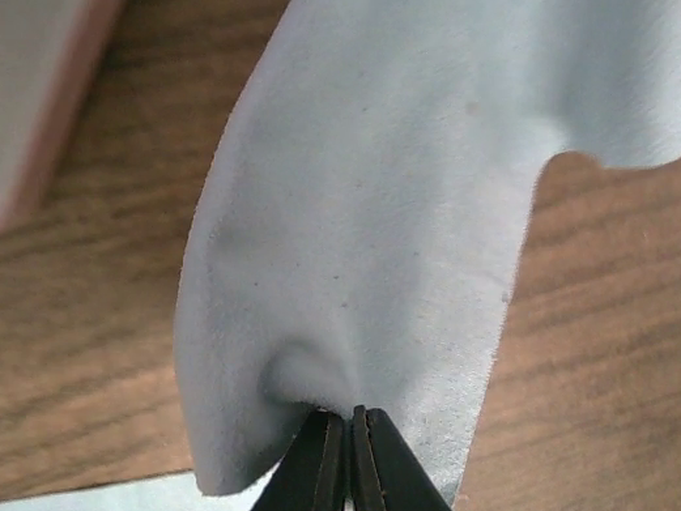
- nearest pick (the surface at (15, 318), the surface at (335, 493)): the surface at (335, 493)
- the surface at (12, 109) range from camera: 11.2 cm
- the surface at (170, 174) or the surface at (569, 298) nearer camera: the surface at (170, 174)
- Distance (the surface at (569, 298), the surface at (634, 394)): 4.0 cm
